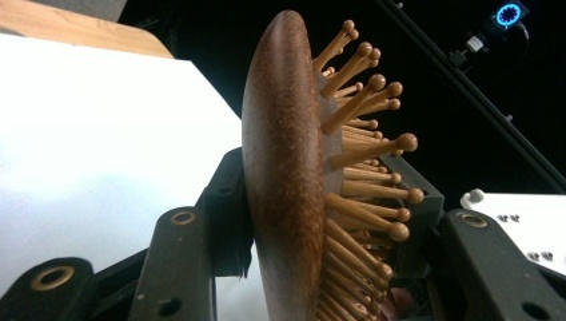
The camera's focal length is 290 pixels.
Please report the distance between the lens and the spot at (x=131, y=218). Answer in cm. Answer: 24cm
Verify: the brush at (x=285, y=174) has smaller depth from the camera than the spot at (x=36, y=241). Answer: yes
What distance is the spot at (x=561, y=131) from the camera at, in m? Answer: 0.85m
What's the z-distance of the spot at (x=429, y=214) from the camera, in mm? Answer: 79mm
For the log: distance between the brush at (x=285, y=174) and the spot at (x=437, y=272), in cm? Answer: 5cm
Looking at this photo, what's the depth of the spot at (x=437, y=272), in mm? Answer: 75mm
